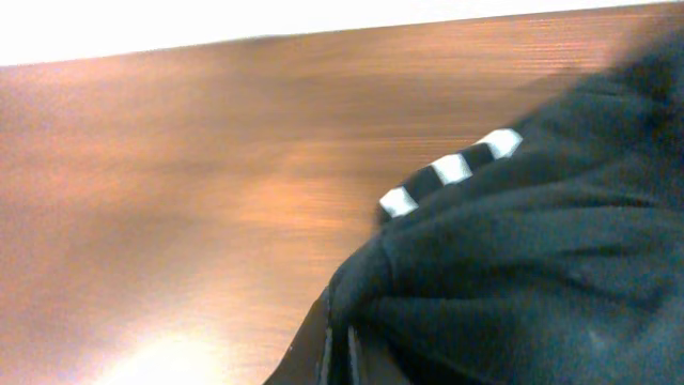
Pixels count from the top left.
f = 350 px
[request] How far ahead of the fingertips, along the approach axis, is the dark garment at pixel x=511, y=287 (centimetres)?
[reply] 8.5
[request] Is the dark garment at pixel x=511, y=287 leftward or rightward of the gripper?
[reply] right
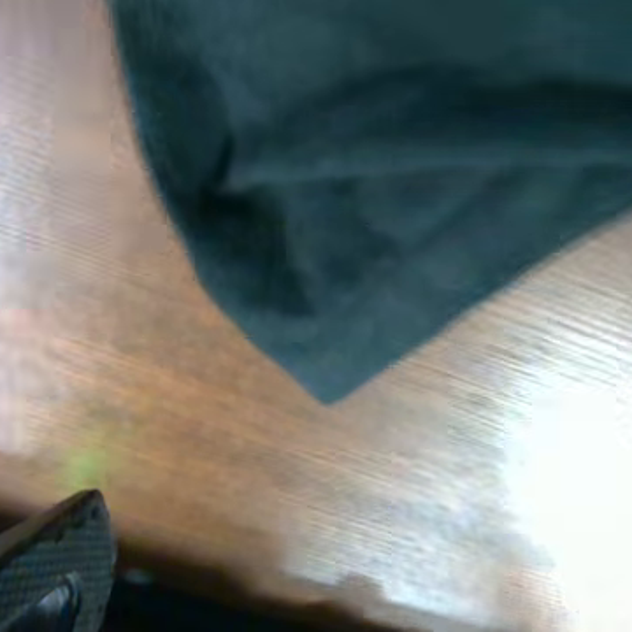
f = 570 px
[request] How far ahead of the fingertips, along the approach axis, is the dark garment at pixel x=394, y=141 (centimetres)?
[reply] 7.7
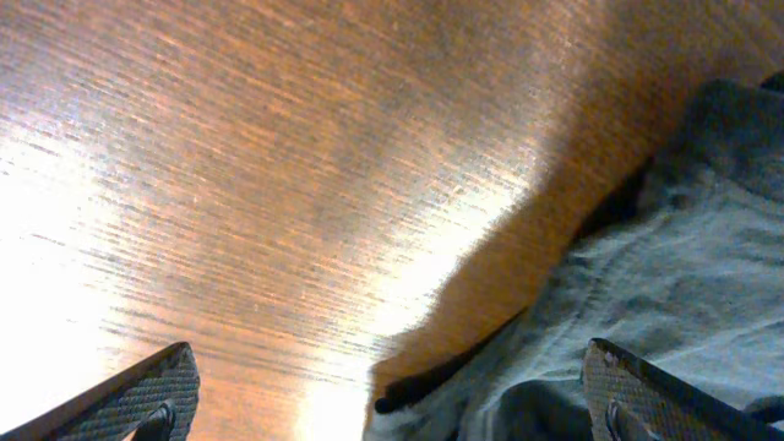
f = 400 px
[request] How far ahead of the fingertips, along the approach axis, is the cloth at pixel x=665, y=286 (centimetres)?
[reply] 2.2
